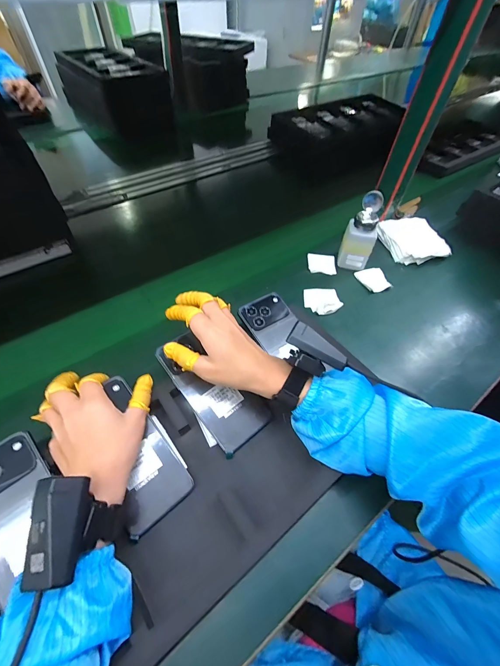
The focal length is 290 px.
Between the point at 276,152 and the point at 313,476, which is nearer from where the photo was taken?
the point at 313,476

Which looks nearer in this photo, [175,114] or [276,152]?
[276,152]

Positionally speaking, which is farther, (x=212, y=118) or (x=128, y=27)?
(x=128, y=27)

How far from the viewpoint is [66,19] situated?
1694mm

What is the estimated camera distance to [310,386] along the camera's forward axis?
0.32 metres

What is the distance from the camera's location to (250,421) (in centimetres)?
36.3

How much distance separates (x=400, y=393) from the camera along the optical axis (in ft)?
1.02

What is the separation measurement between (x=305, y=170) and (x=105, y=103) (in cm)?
65.0

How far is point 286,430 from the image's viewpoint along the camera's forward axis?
0.35 metres

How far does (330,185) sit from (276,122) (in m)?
0.25

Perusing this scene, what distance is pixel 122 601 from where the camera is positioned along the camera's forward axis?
0.746 ft

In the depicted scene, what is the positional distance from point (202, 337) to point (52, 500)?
0.621 feet

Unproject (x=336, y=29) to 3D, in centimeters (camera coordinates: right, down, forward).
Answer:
(57.7, -202.2, 191.3)

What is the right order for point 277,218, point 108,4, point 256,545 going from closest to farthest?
1. point 256,545
2. point 277,218
3. point 108,4

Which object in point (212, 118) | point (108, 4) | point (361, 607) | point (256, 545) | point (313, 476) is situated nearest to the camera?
point (256, 545)

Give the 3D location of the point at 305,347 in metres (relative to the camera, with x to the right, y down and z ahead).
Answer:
(0.061, 0.016, 0.313)

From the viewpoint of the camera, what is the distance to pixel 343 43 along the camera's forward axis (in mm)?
1858

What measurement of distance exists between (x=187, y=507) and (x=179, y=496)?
0.046 ft

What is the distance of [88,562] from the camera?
0.760 feet

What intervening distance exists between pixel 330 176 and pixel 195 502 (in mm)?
921

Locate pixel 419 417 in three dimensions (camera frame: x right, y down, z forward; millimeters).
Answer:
(169, 84, 284)

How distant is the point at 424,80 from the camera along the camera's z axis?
443mm

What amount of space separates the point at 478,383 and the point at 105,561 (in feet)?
1.66
